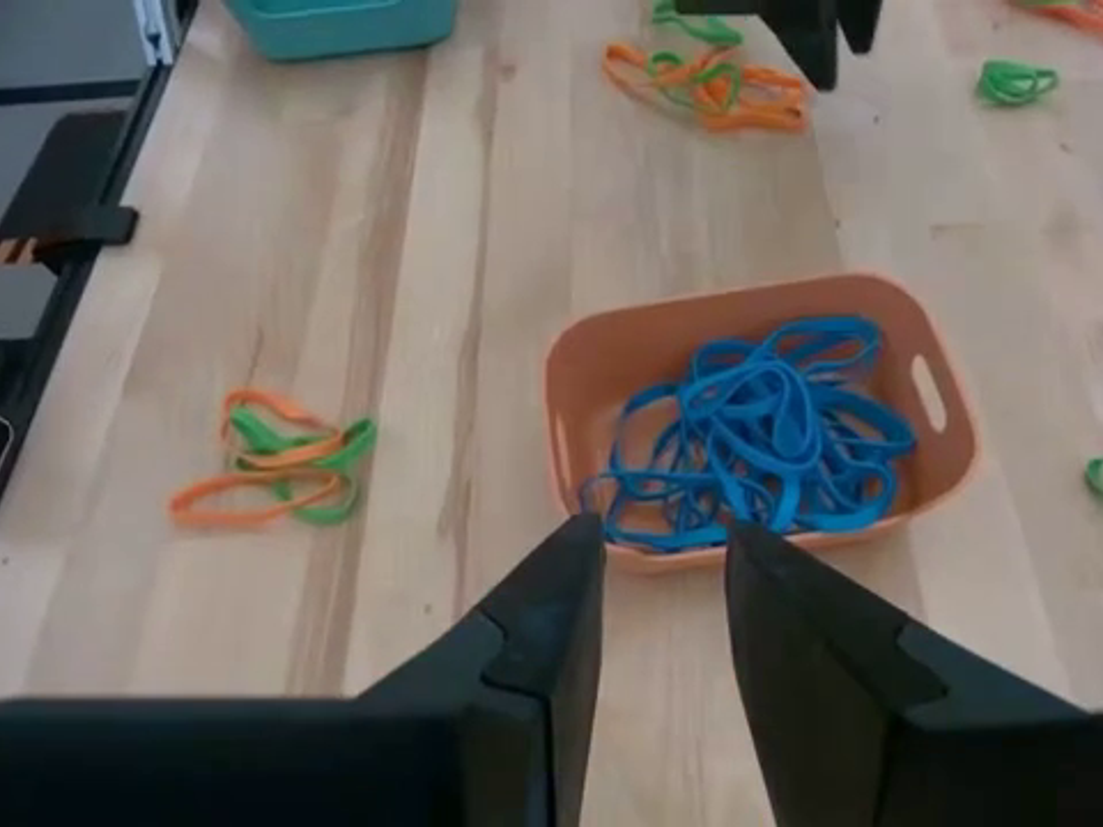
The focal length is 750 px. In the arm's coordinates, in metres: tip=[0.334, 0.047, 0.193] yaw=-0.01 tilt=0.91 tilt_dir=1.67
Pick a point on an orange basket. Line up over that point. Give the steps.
Orange basket: at (621, 352)
Where the gripper would land: (702, 738)
Error right in the image ≈ -0.024 m
Error up in the image ≈ 0.150 m
Image right, in the arm's axes = (cos(yaw), sin(yaw)) = (cos(-0.01), sin(-0.01)) = (1.000, -0.010)
Image up, in the arm's axes = (-sin(yaw), cos(yaw)) = (0.010, 1.000)
Move = error right × image right + error up × image up = -0.024 × (1.000, -0.010) + 0.150 × (0.010, 1.000) = (-0.022, 0.150) m
New position = tip + move = (0.334, 0.047) + (-0.022, 0.150) = (0.312, 0.197) m
Distance to move = √((-0.022)² + 0.150²) = 0.152 m
Lined up to begin with (within 0.02 m)? 0.152 ≥ 0.02, so no
